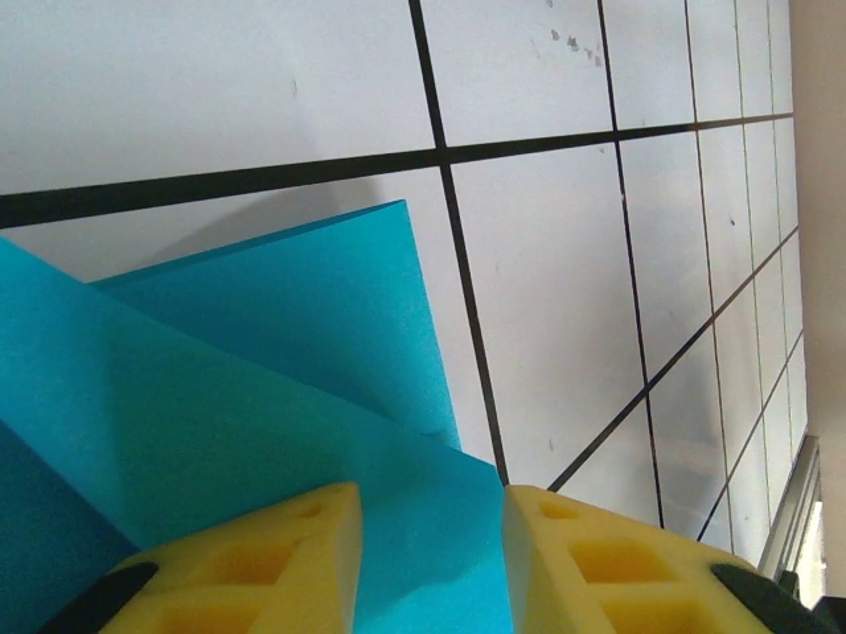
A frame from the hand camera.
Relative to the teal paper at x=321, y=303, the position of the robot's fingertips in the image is lower.
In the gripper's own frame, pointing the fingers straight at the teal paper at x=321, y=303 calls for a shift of 1.9 centimeters to the left and 3.5 centimeters up.
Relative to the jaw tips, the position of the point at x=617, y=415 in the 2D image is higher.
